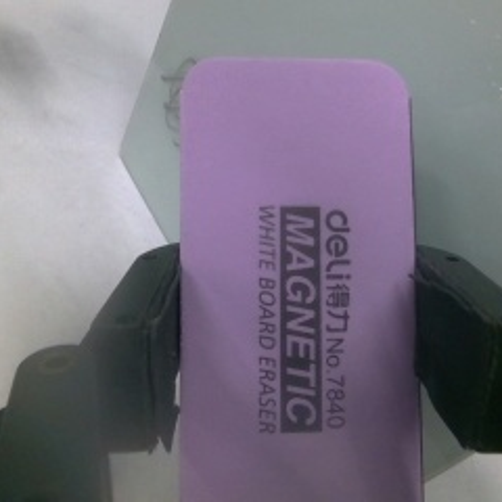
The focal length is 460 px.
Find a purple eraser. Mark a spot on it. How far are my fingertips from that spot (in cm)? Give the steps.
Where the fingertips would meet: pixel (290, 277), depth ~ 11.2 cm
Purple eraser: pixel (302, 431), depth ~ 8.1 cm
Ahead = object depth - fingertip depth = 8.1 - 11.2 = -3.1 cm
Right of the fingertips ~ 0.0 cm
Down from the fingertips ~ 2.6 cm
Distance = sqrt(ahead**2 + right**2 + down**2) = sqrt((-3.1)**2 + 0.0**2 + 2.6**2) = 4.0 cm
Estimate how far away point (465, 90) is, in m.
0.118
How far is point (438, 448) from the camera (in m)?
0.121
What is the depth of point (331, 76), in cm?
8.3
